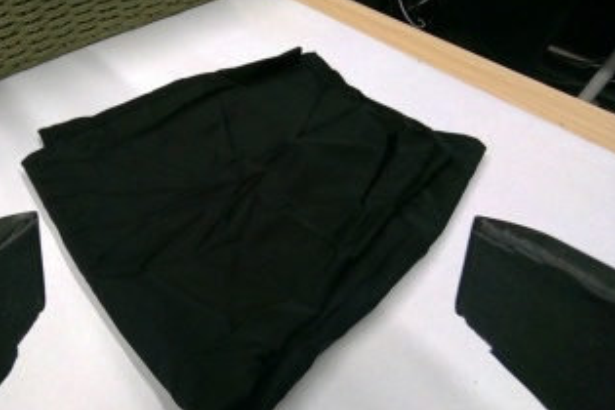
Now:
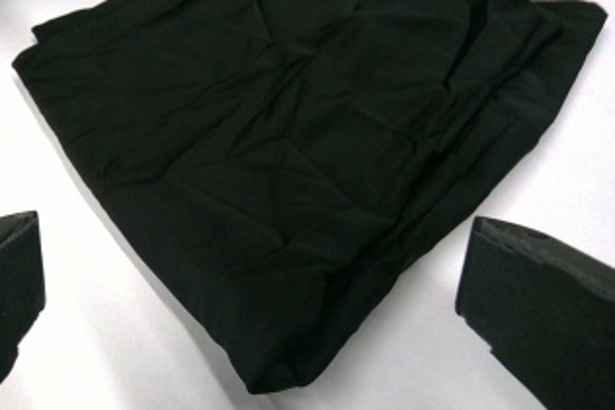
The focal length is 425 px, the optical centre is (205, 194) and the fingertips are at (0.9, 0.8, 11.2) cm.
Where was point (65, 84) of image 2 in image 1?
[66, 185]
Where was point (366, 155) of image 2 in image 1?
[299, 257]
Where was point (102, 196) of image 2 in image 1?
[95, 285]
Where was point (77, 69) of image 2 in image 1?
[77, 172]
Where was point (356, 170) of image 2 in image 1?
[292, 270]
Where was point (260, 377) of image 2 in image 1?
out of view
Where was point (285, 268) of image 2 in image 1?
[231, 351]
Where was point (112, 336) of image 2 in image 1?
[96, 397]
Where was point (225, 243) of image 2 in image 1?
[188, 329]
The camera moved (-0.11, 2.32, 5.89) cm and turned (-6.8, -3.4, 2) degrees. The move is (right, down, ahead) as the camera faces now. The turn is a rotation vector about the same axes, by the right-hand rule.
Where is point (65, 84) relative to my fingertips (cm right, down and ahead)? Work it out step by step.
In image 1: (66, 185)
Lens distortion: small
Without the rotation = (66, 185) rotated by (6.8, 3.4, -2) degrees = (91, 139)
Disparity in y = 139 - 84 = 55 px
Pixels from centre = 139 - 194 = -55 px
Depth = (focal length × move down - pixels from centre × move ahead) / disparity = (425 × 2.32 - (-55) × 5.89) / 55 = (986 - (-323.95)) / 55 = 1309.95 / 55 = 23.8 cm
Right of the camera = (x - centre x) × depth / focal length = (65 - 205) × 23.8 / 425 = -7.8 cm
Down from the camera = (y - centre y) × depth / focal length = (84 - 194) × 23.8 / 425 = -6.2 cm
From the fingertips = (right, down, depth) - fingertips = (-7.8, -6.2, 23.8) - (0.9, 0.8, 11.2) = (-8.7, -7.0, 12.6) cm
Would the fingertips close on that exact spot? no
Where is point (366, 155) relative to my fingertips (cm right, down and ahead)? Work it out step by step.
In image 1: (299, 257)
Lens distortion: small
Without the rotation = (299, 257) rotated by (6.8, 3.4, -2) degrees = (326, 203)
Disparity in y = 203 - 155 = 48 px
Pixels from centre = 203 - 194 = 9 px
Depth = (focal length × move down - pixels from centre × move ahead) / disparity = (425 × 2.32 - 9 × 5.89) / 48 = (986 - 53.01) / 48 = 932.99 / 48 = 19.4 cm
Right of the camera = (x - centre x) × depth / focal length = (366 - 205) × 19.4 / 425 = 7.3 cm
Down from the camera = (y - centre y) × depth / focal length = (155 - 194) × 19.4 / 425 = -1.8 cm
From the fingertips = (right, down, depth) - fingertips = (7.3, -1.8, 19.4) - (0.9, 0.8, 11.2) = (6.4, -2.6, 8.2) cm
Would the fingertips close on that exact spot? no
